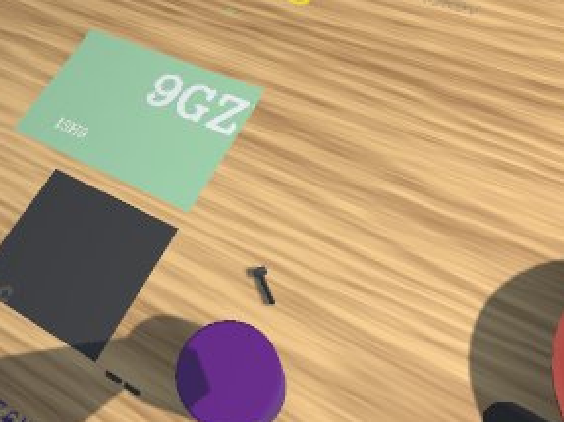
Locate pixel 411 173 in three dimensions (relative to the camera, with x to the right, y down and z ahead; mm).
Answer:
(67, -20, 287)

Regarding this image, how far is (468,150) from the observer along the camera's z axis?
0.291 meters

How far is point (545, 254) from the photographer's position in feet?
0.870

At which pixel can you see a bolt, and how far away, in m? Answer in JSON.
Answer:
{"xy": [264, 283], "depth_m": 0.260}

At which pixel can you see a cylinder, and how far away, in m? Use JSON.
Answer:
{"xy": [230, 377], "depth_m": 0.203}

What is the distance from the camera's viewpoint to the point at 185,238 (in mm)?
278

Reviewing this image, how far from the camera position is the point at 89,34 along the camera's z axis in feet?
1.131

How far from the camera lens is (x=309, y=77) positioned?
0.317m

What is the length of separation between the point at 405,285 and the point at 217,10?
8.47 inches

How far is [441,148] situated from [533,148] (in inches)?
1.76

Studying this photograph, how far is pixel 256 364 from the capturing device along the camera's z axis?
20.5 cm

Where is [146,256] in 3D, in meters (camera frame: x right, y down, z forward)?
(-0.073, 0.024, 0.274)

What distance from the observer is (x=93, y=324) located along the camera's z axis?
0.260m

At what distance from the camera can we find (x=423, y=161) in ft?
0.949
